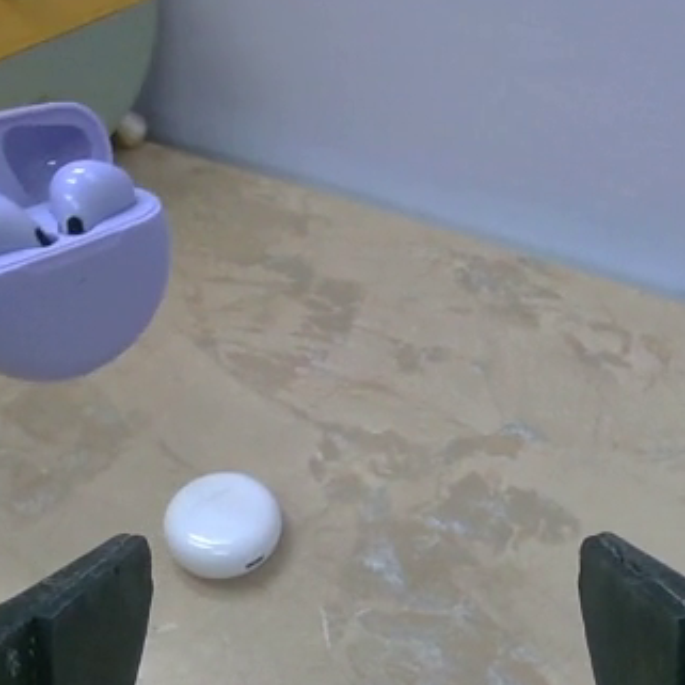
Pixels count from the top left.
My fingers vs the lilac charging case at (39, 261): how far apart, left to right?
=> To be in line with the lilac charging case, the fingertips should slide 59 mm to the left.
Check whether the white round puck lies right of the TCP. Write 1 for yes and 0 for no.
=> 0
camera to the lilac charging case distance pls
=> Along the camera's viewing axis, the lilac charging case is 151 mm out.
